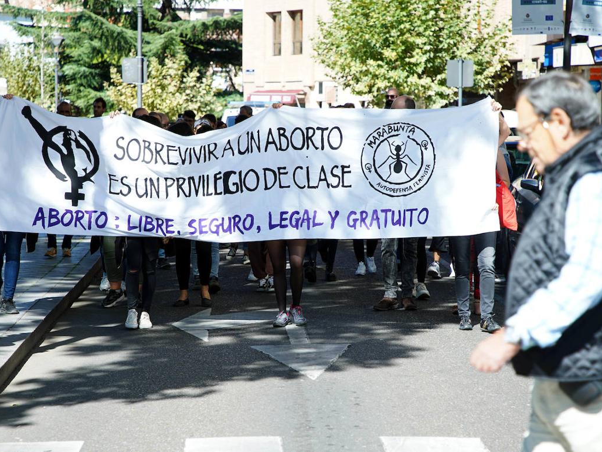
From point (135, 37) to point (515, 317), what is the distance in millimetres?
43592

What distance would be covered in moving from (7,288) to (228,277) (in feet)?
12.0

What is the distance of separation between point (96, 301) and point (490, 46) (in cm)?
2114

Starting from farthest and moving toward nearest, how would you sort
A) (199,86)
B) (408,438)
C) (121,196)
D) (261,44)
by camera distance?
(261,44)
(199,86)
(121,196)
(408,438)

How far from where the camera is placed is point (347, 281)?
36.5 ft

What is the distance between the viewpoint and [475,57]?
28391 millimetres

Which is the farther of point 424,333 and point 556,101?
point 424,333

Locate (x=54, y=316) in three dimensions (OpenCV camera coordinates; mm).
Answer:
(-2202, 808, 8747)

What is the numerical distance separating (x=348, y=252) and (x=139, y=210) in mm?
6089

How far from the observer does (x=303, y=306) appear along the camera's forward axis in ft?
31.0

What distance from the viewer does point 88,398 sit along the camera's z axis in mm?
6116

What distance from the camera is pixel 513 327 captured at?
2.79 m

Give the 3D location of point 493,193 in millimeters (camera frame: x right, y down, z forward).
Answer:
(1642, -278, 8311)

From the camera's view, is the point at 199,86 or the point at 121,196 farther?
the point at 199,86

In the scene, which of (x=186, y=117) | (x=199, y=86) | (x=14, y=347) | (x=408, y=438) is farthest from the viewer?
(x=199, y=86)

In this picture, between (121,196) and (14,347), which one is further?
(121,196)

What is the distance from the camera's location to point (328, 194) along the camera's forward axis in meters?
8.48

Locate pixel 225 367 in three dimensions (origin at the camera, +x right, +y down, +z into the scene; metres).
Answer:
(-0.53, 1.00, 6.92)

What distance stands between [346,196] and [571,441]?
222 inches

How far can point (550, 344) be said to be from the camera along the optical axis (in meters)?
2.77

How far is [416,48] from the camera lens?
1073 inches

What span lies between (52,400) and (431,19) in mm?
22527

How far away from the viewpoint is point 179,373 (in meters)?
6.73
